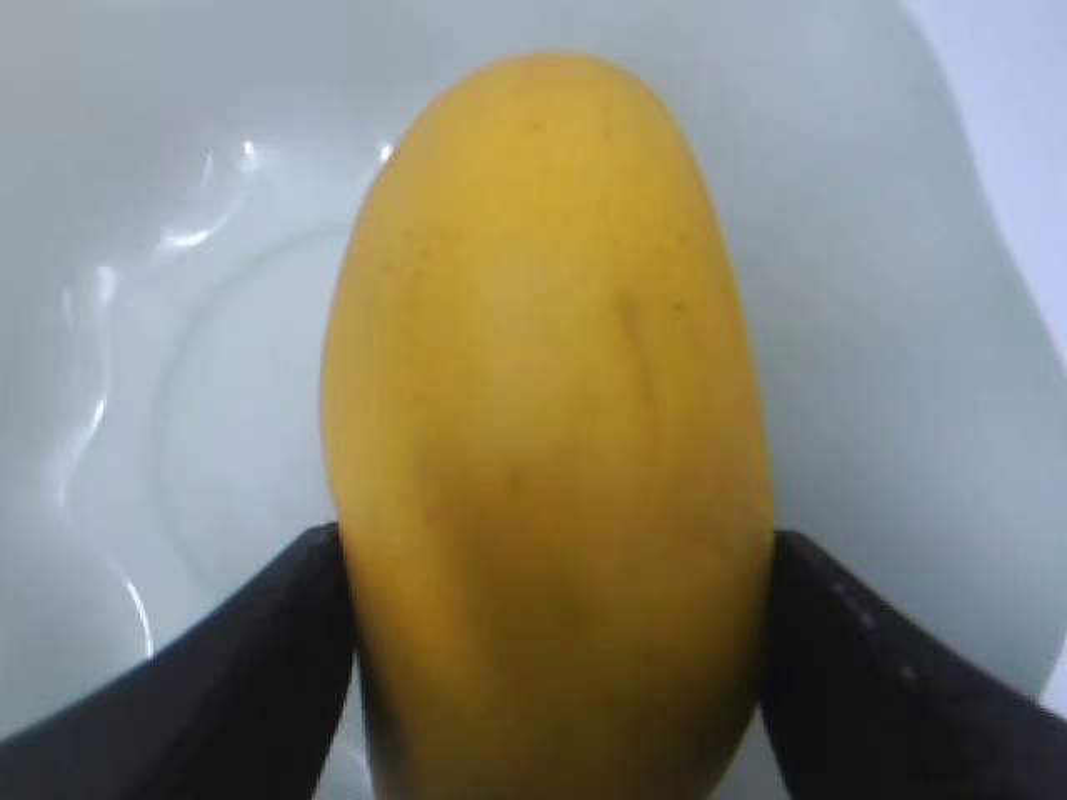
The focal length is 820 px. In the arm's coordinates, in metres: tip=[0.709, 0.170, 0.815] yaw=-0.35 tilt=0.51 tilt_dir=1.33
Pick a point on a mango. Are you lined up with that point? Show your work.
Mango: pixel (551, 384)
Going straight down, the gripper lands at: (549, 586)
Error right in the image ≈ 0.002 m
Error up in the image ≈ 0.025 m
Image right, in the arm's axes = (cos(yaw), sin(yaw)) = (cos(-0.35), sin(-0.35)) = (0.939, -0.343)
Image up, in the arm's axes = (-sin(yaw), cos(yaw)) = (0.343, 0.939)
Move = error right · image right + error up · image up = 0.002 · (0.939, -0.343) + 0.025 · (0.343, 0.939) = (0.010, 0.023) m
New position = tip + move = (0.709, 0.170) + (0.010, 0.023) = (0.719, 0.193) m
Length of the move = √(0.010² + 0.023²) = 0.025 m
Lined up (within 0.02 m)? 0.025 ≥ 0.02, so no
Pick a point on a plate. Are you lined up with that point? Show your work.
Plate: pixel (185, 269)
Going straight down, the gripper lands at: (549, 586)
Error right in the image ≈ -0.079 m
Error up in the image ≈ 0.059 m
Image right, in the arm's axes = (cos(yaw), sin(yaw)) = (cos(-0.35), sin(-0.35)) = (0.939, -0.343)
Image up, in the arm's axes = (-sin(yaw), cos(yaw)) = (0.343, 0.939)
Move = error right · image right + error up · image up = -0.079 · (0.939, -0.343) + 0.059 · (0.343, 0.939) = (-0.054, 0.082) m
New position = tip + move = (0.709, 0.170) + (-0.054, 0.082) = (0.655, 0.252) m
Length of the move = √((-0.054)² + 0.082²) = 0.098 m
Lined up (within 0.02 m)? 0.098 ≥ 0.02, so no
